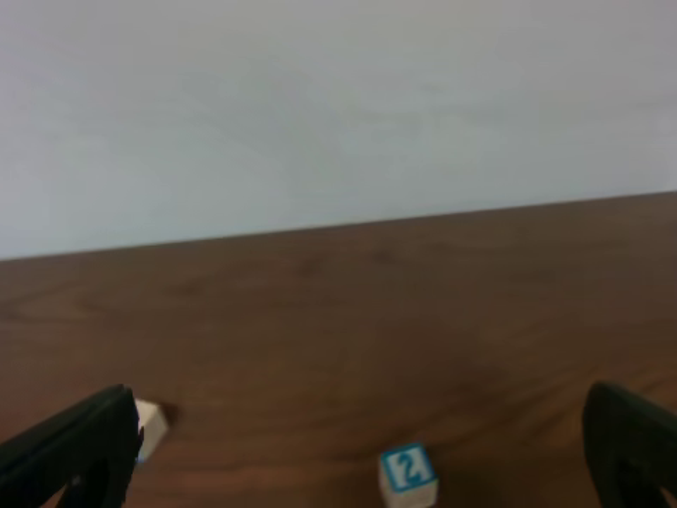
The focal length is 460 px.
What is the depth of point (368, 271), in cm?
52.0
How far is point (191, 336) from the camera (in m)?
0.446
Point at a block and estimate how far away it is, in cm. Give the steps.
Location: (409, 480)
Opposite edges: (380, 475), (435, 475)
Size in pixels = 435 - 380 = 55 px
Actual size ≈ 3.5 cm
Distance = focal length * actual size / size in pixels = 460 * 3.5 / 55 = 29.3 cm
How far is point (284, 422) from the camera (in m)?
0.362
